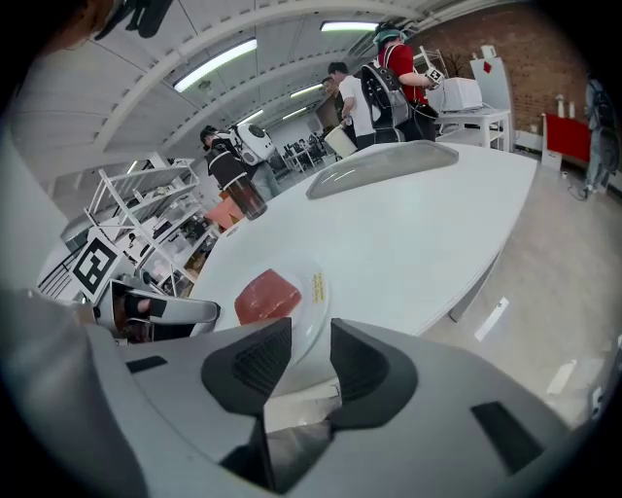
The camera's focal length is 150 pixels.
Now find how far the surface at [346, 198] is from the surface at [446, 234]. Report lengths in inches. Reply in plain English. A straight line from the surface at [446, 234] to the surface at [346, 198] would be 7.3 inches long.
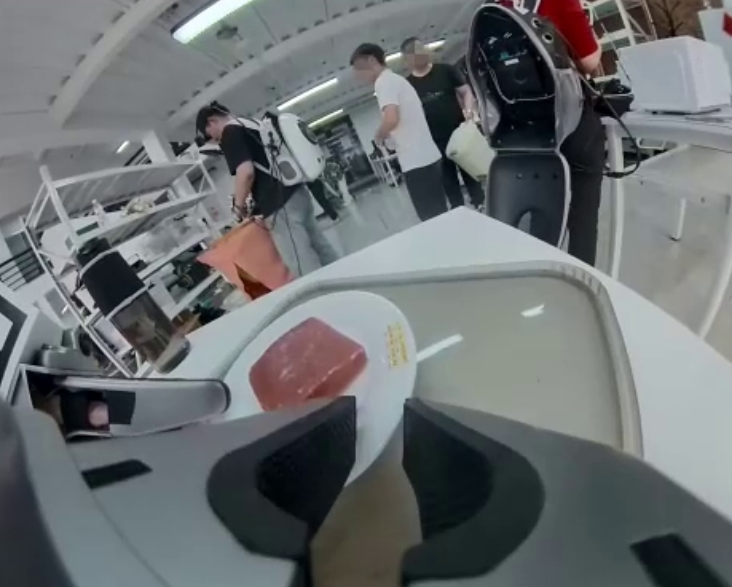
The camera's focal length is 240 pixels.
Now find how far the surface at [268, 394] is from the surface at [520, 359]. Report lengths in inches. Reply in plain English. A straight line from the surface at [520, 359] to the surface at [268, 394] would be 6.1 inches long.
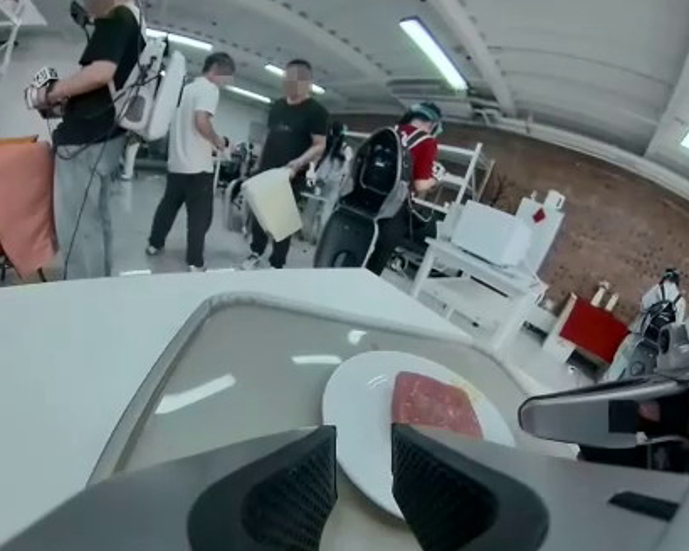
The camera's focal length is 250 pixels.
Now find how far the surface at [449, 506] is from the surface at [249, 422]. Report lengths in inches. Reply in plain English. A straight line from the surface at [249, 422] to the surface at [449, 506] would be 4.7 inches long.
